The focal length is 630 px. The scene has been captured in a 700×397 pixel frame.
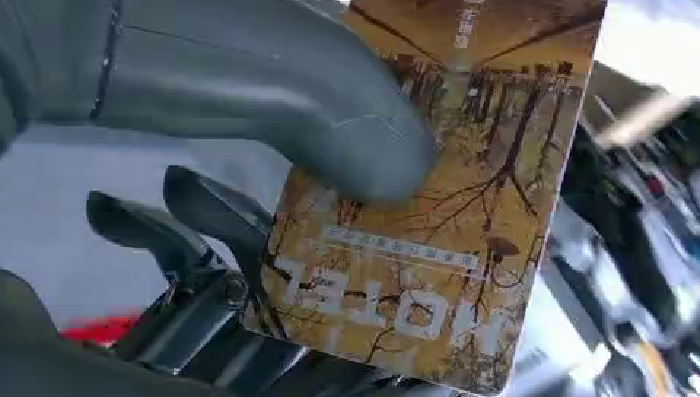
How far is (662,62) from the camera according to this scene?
0.620m

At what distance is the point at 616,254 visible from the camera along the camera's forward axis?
5.853 ft

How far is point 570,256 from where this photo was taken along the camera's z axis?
69.80 inches

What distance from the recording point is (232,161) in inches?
58.35

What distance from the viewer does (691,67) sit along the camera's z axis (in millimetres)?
618

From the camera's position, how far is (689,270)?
181.5 cm

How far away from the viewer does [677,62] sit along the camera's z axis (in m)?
0.615

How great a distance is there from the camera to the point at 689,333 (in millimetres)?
1803

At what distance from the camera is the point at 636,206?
1.916 metres
